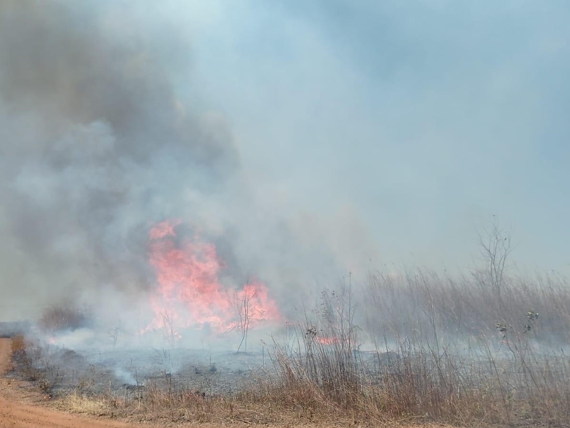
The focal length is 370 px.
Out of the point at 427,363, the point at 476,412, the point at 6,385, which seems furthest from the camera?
the point at 6,385

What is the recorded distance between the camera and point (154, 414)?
9167mm

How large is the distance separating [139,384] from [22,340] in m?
32.2

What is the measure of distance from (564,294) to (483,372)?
7.78 meters

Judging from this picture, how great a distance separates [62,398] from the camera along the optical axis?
11.8m

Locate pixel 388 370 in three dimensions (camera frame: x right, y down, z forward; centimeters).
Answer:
(276, 420, 975)

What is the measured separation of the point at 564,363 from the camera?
802 cm

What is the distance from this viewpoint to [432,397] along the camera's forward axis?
8.08 meters

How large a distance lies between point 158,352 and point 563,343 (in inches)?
685

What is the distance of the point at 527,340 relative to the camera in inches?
332

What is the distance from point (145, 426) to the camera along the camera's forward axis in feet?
28.0

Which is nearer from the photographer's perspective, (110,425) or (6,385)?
(110,425)

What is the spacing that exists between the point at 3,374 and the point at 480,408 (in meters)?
19.9

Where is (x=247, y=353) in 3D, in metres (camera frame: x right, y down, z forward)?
(-1.78, 6.92, 18.62)

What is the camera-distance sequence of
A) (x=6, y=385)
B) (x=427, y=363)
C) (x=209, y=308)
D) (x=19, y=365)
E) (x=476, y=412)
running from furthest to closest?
(x=209, y=308)
(x=19, y=365)
(x=6, y=385)
(x=427, y=363)
(x=476, y=412)

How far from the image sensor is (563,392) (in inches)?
293

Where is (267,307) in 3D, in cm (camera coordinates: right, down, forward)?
(-110, 630, 2510)

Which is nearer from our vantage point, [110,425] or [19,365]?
[110,425]

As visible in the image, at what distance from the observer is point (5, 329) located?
2791 inches

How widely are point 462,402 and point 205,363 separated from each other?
11594mm

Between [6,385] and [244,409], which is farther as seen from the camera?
[6,385]

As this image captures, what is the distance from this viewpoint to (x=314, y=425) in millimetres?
7975

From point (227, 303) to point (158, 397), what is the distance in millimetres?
15594
